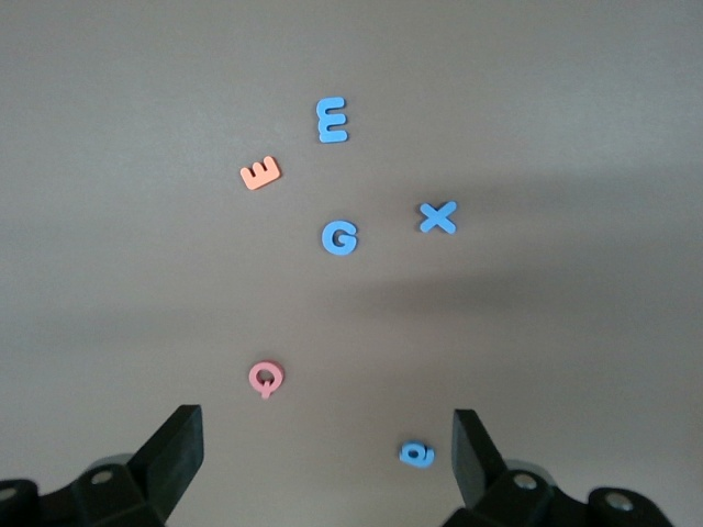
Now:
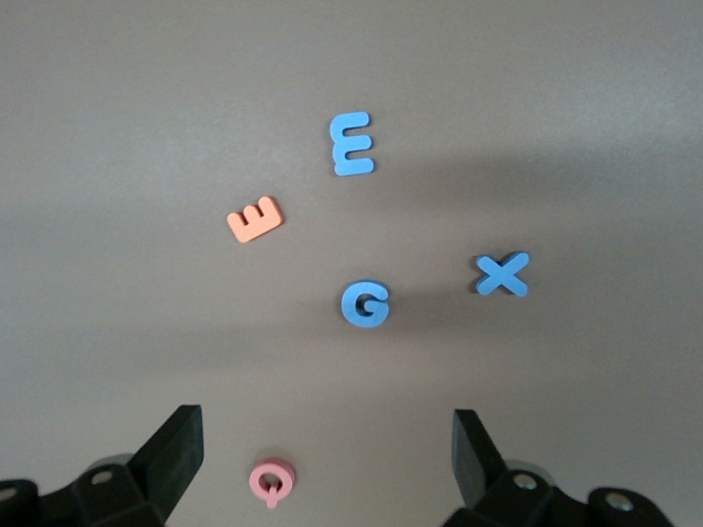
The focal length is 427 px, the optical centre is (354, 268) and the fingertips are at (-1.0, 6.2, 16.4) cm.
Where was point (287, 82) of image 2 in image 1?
[286, 74]
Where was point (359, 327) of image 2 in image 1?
[335, 255]
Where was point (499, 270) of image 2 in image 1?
[435, 214]
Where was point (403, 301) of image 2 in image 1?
[367, 236]
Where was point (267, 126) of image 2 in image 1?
[271, 105]
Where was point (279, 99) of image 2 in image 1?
[280, 86]
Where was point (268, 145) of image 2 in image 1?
[271, 119]
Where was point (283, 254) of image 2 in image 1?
[280, 199]
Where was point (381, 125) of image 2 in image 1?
[353, 107]
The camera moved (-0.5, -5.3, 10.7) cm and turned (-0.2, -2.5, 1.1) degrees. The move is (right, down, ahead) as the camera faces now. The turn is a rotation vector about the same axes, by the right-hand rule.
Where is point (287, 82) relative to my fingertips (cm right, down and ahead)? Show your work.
Same point in image 1: (286, 74)
Lens distortion: small
Without the rotation = (286, 74) rotated by (0.2, 2.5, -1.1) degrees = (301, 75)
Disparity in x = 301 - 287 = 14 px
Pixels from centre = 301 - 354 = -53 px
Depth = (focal length · move right - pixels from centre · move ahead) / disparity = (427 · (-0.5) - (-53) · 10.7) / 14 = (-213.5 - (-567.1)) / 14 = 353.6 / 14 = 25.3 cm
Right of the camera = (x - centre x) · depth / focal length = (287 - 354) · 25.3 / 427 = -4.0 cm
Down from the camera = (y - centre y) · depth / focal length = (82 - 268) · 25.3 / 427 = -11.0 cm
From the fingertips = (right, down, depth) - fingertips = (-4.0, -11.0, 25.3) - (-1.0, 6.2, 16.4) = (-3.0, -17.2, 8.9) cm
Between the fingers? no
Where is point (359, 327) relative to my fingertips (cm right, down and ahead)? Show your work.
Same point in image 1: (335, 255)
Lens distortion: small
Without the rotation = (335, 255) rotated by (0.2, 2.5, -1.1) degrees = (353, 254)
Disparity in y = 254 - 327 = -73 px
Pixels from centre = 254 - 268 = -14 px
Depth = (focal length · move down - pixels from centre · move ahead) / disparity = (427 · (-5.3) - (-14) · 10.7) / (-73) = (-2263.1 - (-149.8)) / (-73) = -2113.3 / (-73) = 28.9 cm
Right of the camera = (x - centre x) · depth / focal length = (359 - 354) · 28.9 / 427 = 0.3 cm
Down from the camera = (y - centre y) · depth / focal length = (327 - 268) · 28.9 / 427 = 4.0 cm
From the fingertips = (right, down, depth) - fingertips = (0.3, 4.0, 28.9) - (-1.0, 6.2, 16.4) = (1.3, -2.2, 12.5) cm
Between the fingers? no
